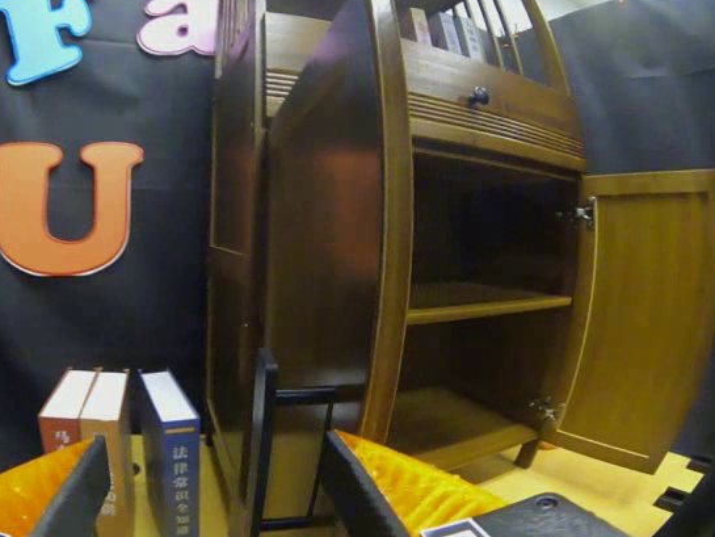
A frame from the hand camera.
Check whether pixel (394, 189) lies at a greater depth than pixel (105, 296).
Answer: no
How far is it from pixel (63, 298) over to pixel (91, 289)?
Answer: 58 millimeters
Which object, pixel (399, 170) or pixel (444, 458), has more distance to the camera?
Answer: pixel (444, 458)
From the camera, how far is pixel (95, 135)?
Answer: 642 millimeters
